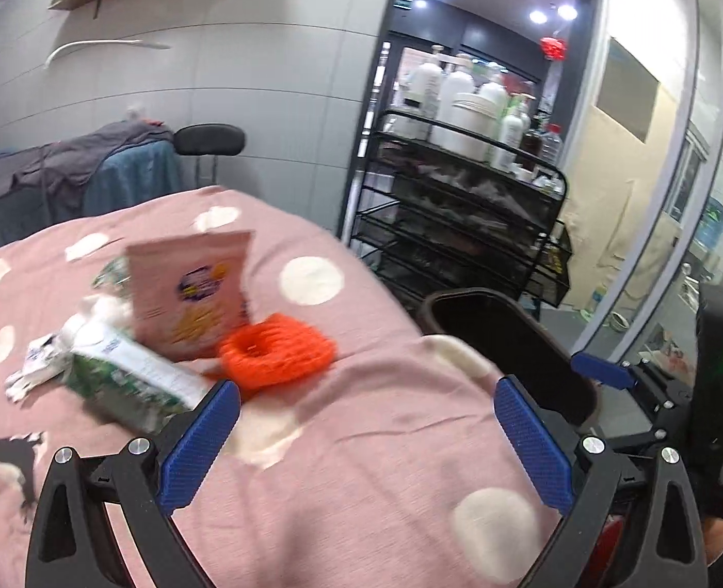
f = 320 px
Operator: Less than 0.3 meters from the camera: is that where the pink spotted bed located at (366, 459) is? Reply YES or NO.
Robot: YES
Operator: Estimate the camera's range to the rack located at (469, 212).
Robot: 0.692 meters
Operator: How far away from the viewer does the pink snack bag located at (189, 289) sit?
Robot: 0.192 meters
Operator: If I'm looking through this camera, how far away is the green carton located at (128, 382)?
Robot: 0.157 meters
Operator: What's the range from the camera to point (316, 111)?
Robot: 1.127 meters
